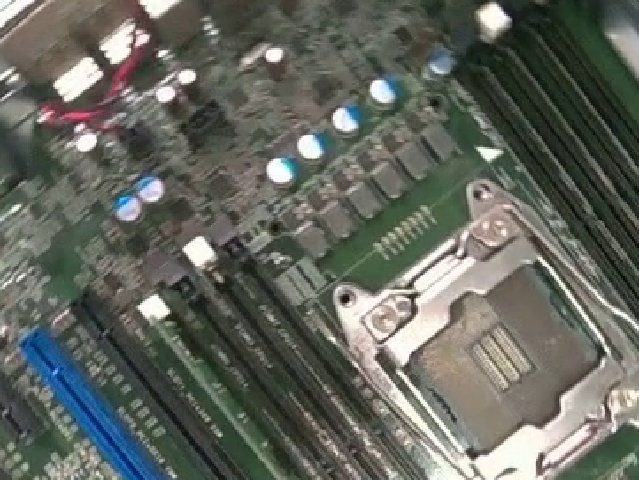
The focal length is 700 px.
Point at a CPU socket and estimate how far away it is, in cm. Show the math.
Position in the image: (496, 346)
Opposite edges: (415, 428), (587, 276)
Span in the image = sqrt((587 - 415)^2 + (428 - 276)^2) = 230 px
True span: about 7.4 cm
Distance from the camera = focal length * true span / span in the image = 700 * 7.4 / 230 = 22.5 cm
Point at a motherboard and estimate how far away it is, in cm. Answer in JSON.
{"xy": [386, 270], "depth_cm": 23.0}
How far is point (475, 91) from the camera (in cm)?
22.4
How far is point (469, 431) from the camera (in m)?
0.230
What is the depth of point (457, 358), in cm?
22.8
